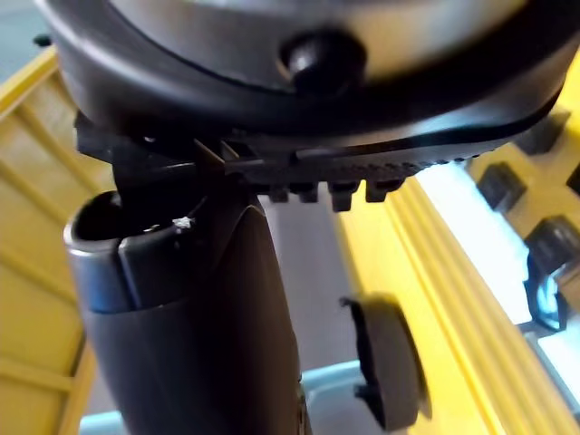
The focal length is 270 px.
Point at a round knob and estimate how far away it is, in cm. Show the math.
Position in the image: (324, 62)
Opposite edges: (287, 68), (365, 58)
Size in the image = √((365 - 287)² + (68 - 58)²) = 79 px
Physical size ≈ 1.4 cm
Distance from the camera = focal length × physical size / size in the image = 270 × 1.4 / 79 = 4.8 cm
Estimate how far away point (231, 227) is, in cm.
7.5
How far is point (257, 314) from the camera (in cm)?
8.1
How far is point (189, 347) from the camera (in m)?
0.068
